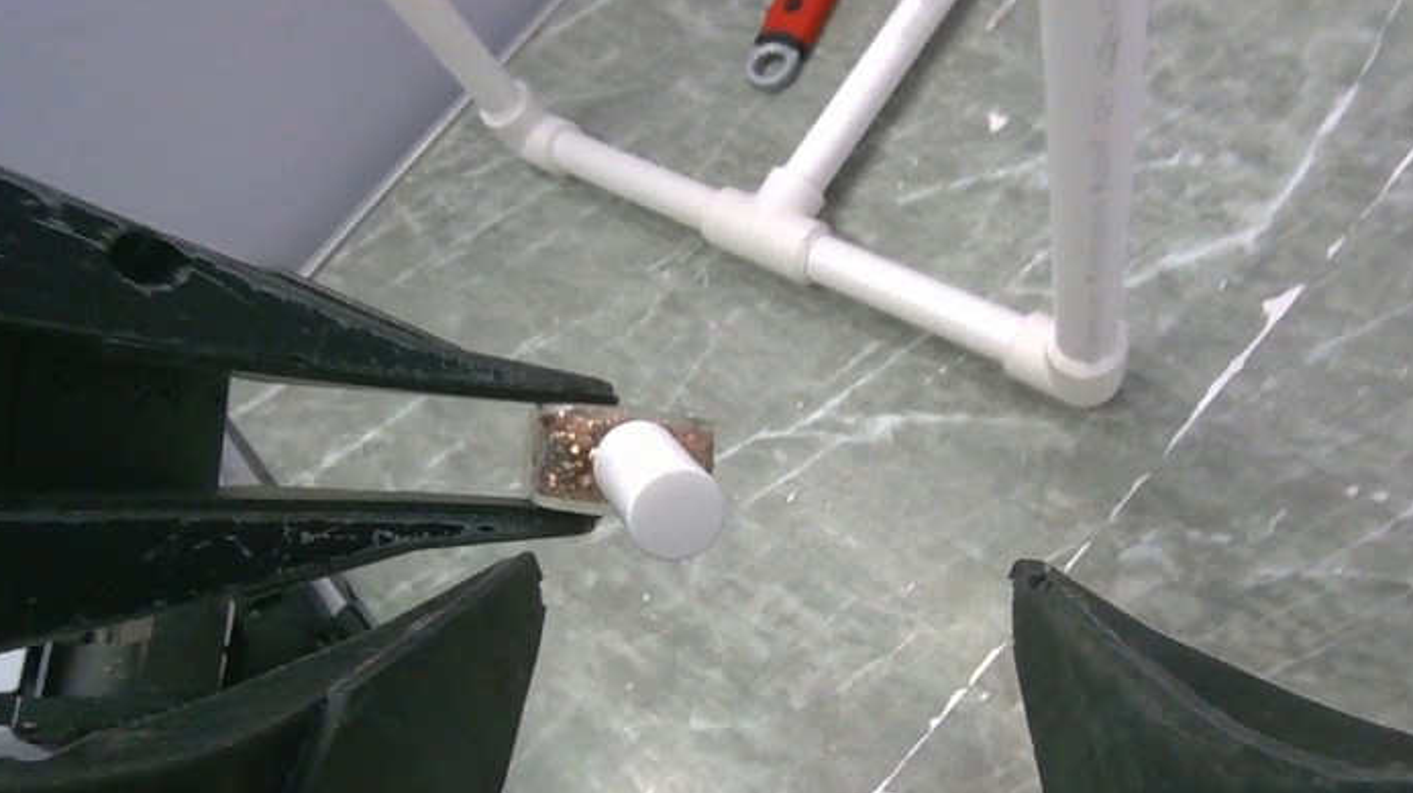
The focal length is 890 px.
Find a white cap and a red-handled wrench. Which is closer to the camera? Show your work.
White cap: at (663, 492), depth ~ 13.7 cm
Red-handled wrench: at (802, 27), depth ~ 52.7 cm
Comparison: 13.7 < 52.7
Closer to the camera: white cap
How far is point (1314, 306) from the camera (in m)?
0.399
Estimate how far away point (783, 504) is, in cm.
44.5
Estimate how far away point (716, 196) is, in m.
0.482
